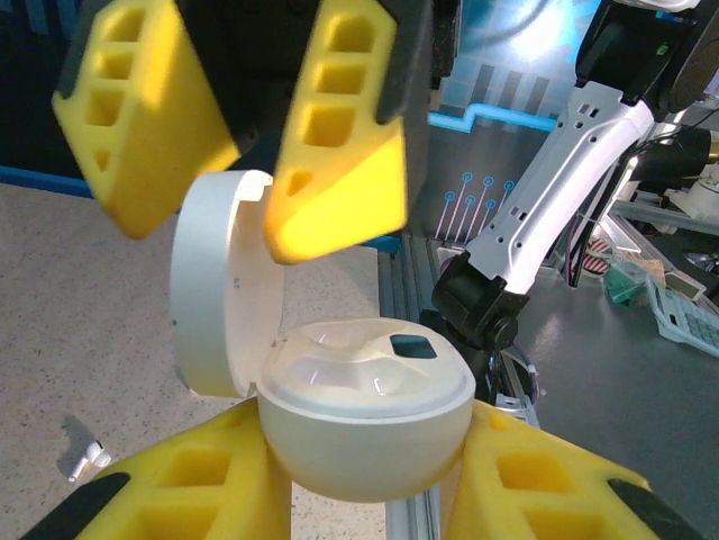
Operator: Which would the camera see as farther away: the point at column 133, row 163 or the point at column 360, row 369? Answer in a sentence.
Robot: The point at column 133, row 163 lies farther out.
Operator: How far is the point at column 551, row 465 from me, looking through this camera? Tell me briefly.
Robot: Depth: 0.07 metres.
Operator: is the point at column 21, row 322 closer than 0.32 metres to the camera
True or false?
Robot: false
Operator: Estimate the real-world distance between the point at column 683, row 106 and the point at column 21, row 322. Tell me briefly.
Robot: Close to 0.67 metres.
